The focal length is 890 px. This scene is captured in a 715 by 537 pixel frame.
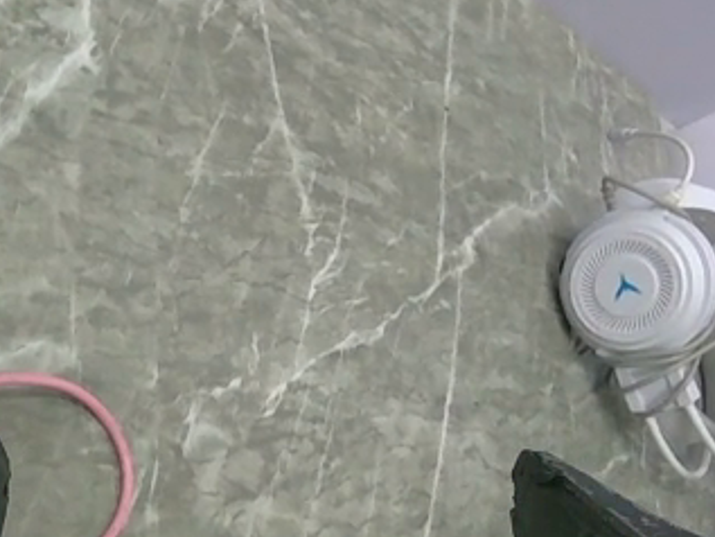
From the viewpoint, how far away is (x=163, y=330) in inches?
13.59

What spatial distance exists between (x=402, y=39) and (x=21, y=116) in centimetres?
29.7

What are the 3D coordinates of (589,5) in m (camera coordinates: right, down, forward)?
(0.194, -0.218, 0.782)

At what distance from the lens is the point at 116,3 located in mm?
390

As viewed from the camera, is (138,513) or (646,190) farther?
(646,190)

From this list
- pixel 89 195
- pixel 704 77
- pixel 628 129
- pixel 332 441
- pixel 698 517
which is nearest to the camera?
pixel 89 195

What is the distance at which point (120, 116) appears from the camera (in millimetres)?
369

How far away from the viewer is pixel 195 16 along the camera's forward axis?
1.399ft

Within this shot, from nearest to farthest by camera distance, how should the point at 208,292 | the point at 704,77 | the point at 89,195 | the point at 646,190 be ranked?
the point at 89,195
the point at 208,292
the point at 646,190
the point at 704,77

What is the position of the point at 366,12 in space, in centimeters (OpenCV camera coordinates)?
(0.4, -15.2, 54.9)

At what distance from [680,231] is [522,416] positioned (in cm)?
15.5

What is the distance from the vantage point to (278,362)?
38.8 cm

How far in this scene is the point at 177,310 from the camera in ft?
1.16

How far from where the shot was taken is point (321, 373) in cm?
40.7

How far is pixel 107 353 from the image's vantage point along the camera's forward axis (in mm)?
322

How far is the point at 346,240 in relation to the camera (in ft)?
1.49

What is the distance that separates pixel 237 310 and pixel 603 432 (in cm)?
31.9

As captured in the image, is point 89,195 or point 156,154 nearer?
point 89,195

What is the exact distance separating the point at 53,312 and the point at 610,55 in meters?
0.67

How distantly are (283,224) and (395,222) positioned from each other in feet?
0.30

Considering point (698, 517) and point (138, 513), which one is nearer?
point (138, 513)

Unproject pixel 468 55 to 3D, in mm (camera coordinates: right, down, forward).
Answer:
(75, -145, 632)

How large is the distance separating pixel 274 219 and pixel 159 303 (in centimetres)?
8.8
